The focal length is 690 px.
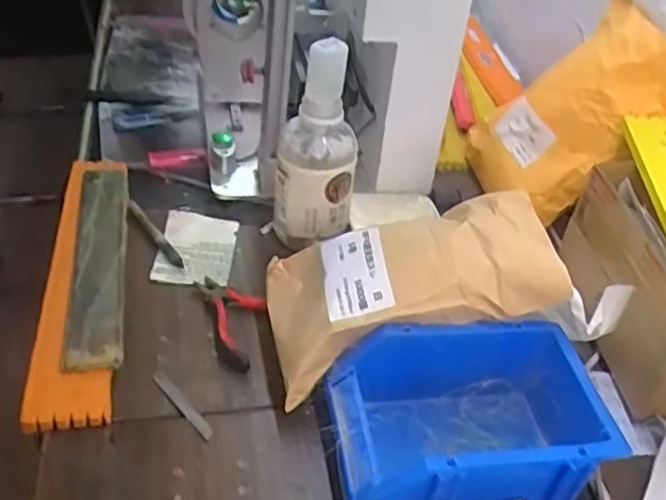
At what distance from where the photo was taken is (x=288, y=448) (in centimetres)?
51.0

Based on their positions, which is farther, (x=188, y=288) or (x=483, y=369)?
(x=188, y=288)

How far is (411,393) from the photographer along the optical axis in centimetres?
54.8

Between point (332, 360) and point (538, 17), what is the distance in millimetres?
799

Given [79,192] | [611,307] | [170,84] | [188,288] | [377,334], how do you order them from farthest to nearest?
[170,84] > [79,192] > [188,288] > [611,307] > [377,334]

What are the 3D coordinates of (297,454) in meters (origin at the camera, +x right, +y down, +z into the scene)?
(-0.026, 0.150, 0.505)

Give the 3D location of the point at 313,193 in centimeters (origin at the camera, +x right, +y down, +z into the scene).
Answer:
(-1.9, -5.4, 65.3)

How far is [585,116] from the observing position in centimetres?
70.4

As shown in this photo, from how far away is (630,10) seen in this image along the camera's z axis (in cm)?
69.1

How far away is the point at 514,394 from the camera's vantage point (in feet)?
1.78

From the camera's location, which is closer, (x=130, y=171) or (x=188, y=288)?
(x=188, y=288)

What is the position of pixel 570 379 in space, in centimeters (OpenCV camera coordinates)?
(18.3, 9.9, 52.9)

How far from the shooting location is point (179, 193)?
76.1 centimetres

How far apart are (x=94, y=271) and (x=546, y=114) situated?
1.582ft

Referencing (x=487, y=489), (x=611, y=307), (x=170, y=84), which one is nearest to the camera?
(x=487, y=489)

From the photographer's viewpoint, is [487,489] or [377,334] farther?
[377,334]

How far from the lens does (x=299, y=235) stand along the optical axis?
2.262 ft

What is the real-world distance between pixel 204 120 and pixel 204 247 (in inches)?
11.78

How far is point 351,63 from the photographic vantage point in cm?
74.5

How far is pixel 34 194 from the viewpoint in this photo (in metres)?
1.72

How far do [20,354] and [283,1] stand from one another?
141.3 centimetres

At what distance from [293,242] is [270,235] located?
3.9 cm

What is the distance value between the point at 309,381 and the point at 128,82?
619 millimetres
